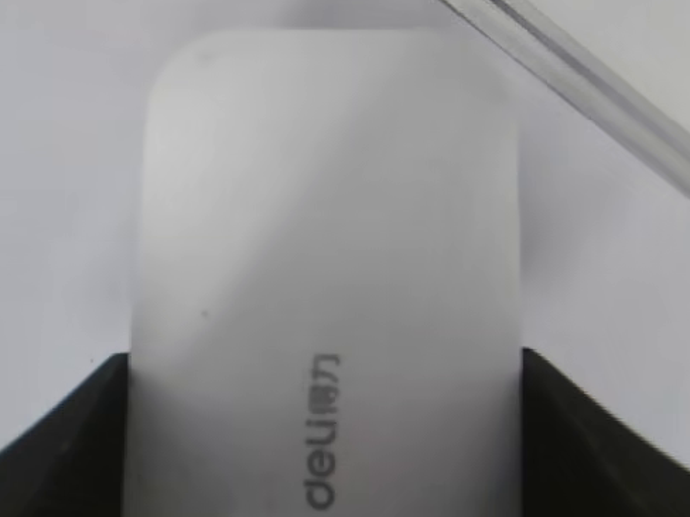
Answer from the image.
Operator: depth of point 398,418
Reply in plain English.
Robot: Looking through the camera, point 398,418 is about 10.1 cm away.
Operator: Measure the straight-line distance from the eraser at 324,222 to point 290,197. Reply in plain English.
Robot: Straight-line distance, the eraser at 324,222 to point 290,197: 0.7 cm.
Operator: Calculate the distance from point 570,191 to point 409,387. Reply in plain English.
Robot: Going straight from point 570,191 to point 409,387 covers 18.4 cm.
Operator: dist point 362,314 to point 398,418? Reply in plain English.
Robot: Point 362,314 and point 398,418 sit about 1.6 cm from each other.
